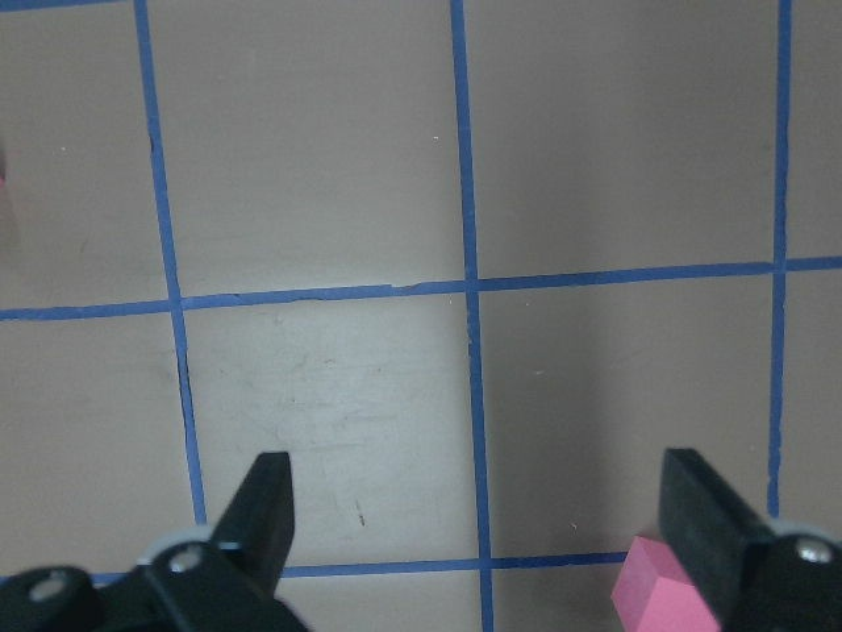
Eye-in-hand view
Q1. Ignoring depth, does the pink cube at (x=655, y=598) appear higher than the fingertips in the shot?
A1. no

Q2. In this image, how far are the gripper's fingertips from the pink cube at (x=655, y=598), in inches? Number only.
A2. 14.7

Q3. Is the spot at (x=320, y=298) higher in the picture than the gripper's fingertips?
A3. yes

